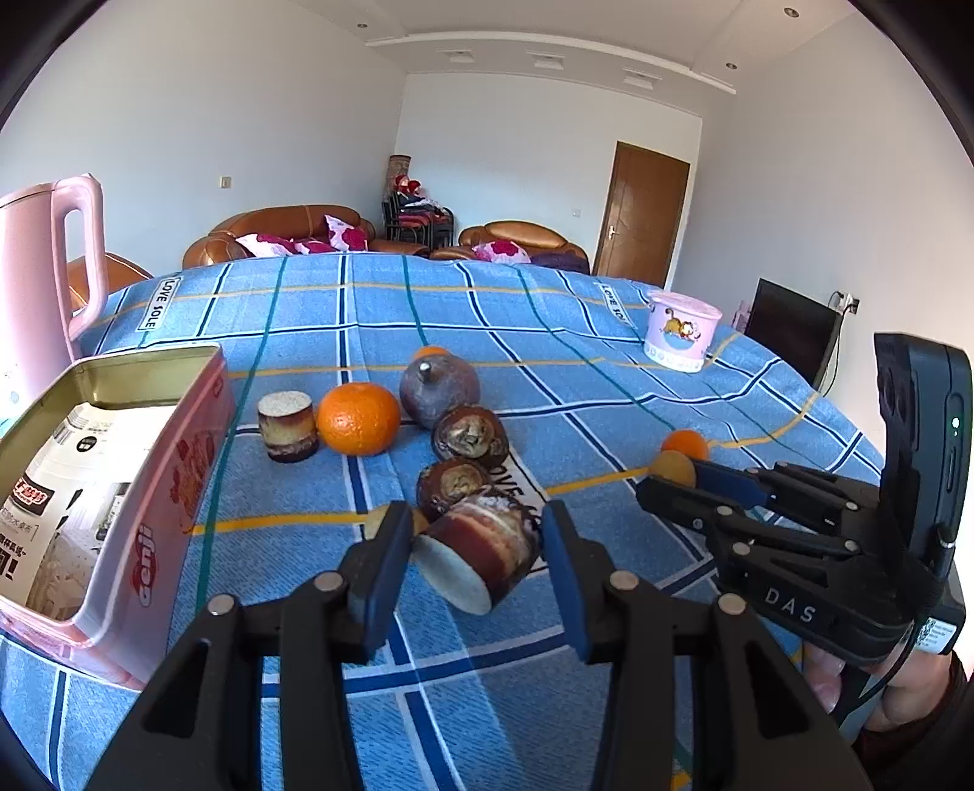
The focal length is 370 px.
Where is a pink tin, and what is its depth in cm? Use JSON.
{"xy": [681, 322], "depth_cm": 38.4}
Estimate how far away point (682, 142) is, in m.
2.881
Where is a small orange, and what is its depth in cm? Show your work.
Pixel: (357, 421)
Edge pixels: (316, 419), (400, 419)
Span in pixels = 400 − 316 = 84 px
True span ≈ 4.5 cm
Depth = focal length × true span ÷ span in pixels = 370 × 4.5 ÷ 84 = 19.8 cm
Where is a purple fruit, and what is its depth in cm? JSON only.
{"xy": [437, 383], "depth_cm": 21.0}
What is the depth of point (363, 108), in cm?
277.4
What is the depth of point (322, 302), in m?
0.360
